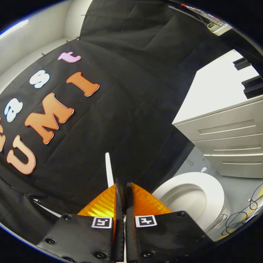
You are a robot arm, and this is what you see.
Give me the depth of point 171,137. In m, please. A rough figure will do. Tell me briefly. The range from the camera to point 171,137 is 1.13 m.
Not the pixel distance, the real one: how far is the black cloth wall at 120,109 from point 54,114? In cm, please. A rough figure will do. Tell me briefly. Measured in 3D, the distance from the black cloth wall at 120,109 to point 54,114 is 55 cm.
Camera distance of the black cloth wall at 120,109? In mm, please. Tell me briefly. Along the camera's viewing axis, the black cloth wall at 120,109 is 991 mm out.
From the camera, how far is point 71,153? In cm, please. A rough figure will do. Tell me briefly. The camera sees point 71,153 at a depth of 82 cm.
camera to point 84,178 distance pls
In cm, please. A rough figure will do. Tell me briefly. The estimated depth of point 84,178 from the camera is 84 cm.
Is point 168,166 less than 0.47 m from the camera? No.
